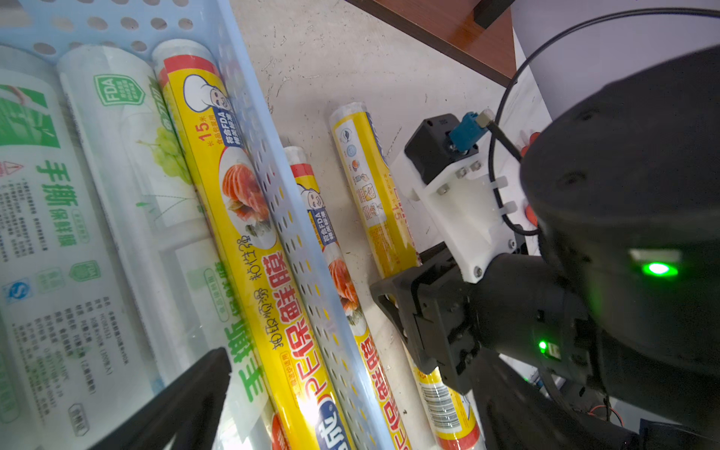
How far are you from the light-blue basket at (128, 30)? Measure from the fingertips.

about 0.219 m

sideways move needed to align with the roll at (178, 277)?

0.100 m left

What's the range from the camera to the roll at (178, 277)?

about 0.143 m

